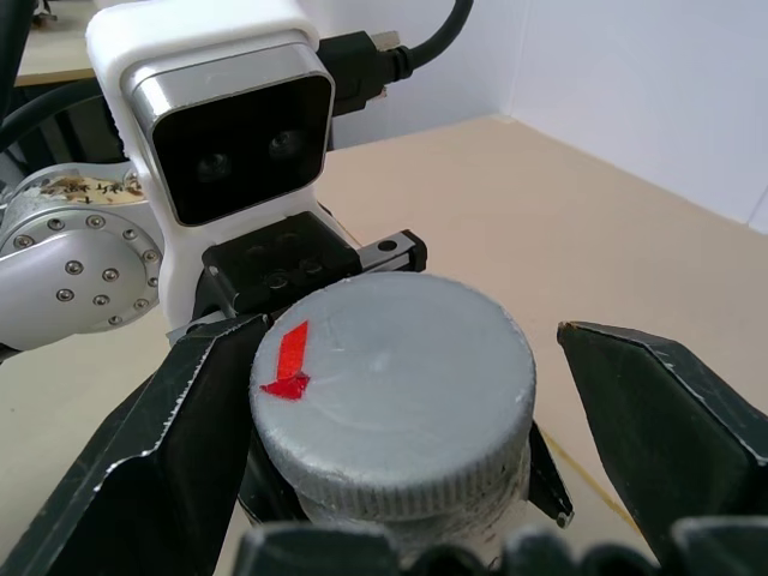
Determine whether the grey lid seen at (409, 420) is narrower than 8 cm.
Yes.
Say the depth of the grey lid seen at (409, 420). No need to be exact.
Approximately 0.07 m.
